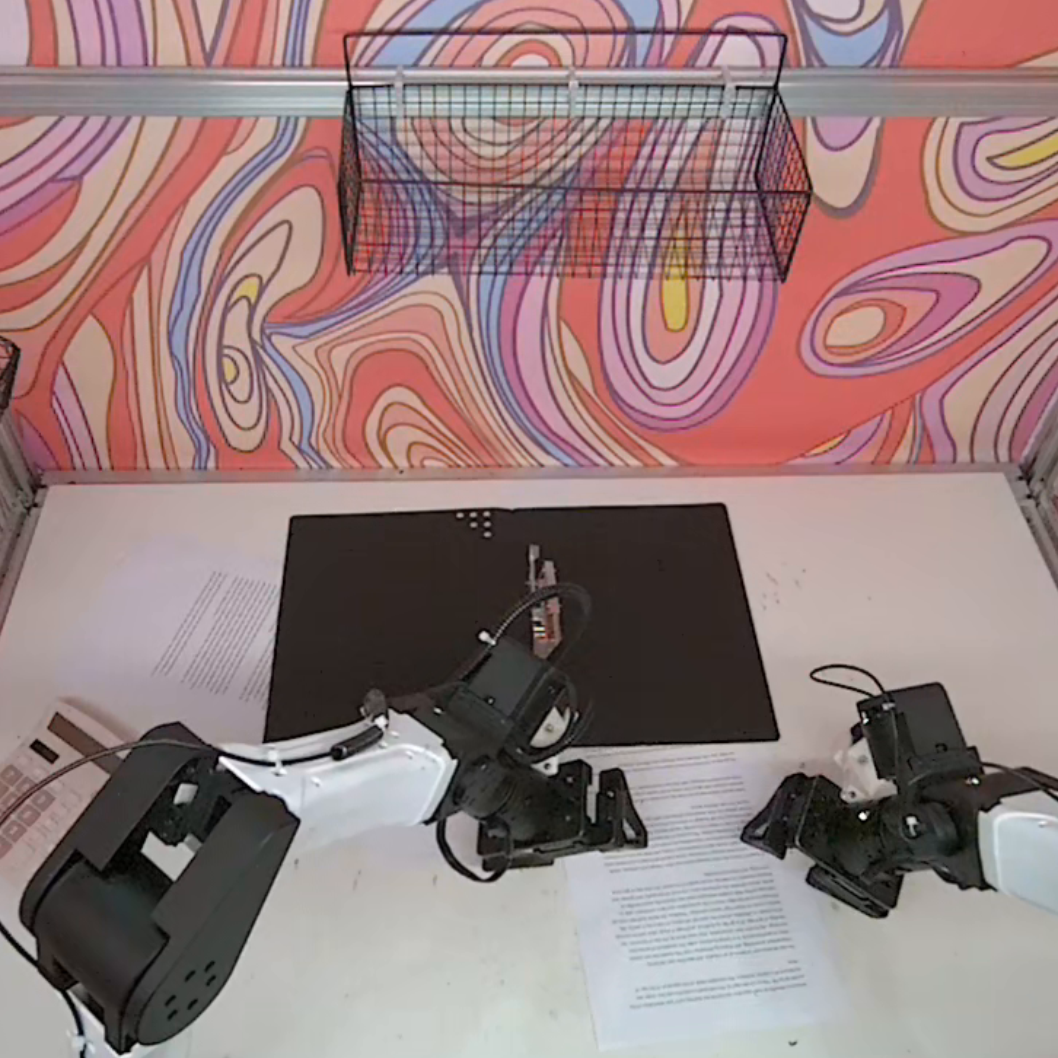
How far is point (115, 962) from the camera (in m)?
0.488
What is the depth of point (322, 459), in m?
1.260
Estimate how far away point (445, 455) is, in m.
1.264
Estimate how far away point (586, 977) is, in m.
0.868
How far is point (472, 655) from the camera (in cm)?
108.2
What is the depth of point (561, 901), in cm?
92.4
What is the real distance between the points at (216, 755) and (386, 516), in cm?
67.4
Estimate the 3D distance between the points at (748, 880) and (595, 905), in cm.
13.5
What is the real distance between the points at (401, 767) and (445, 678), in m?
0.415
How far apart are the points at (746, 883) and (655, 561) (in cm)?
36.0
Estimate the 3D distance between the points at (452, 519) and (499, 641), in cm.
43.1
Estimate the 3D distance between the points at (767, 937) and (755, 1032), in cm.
7.5
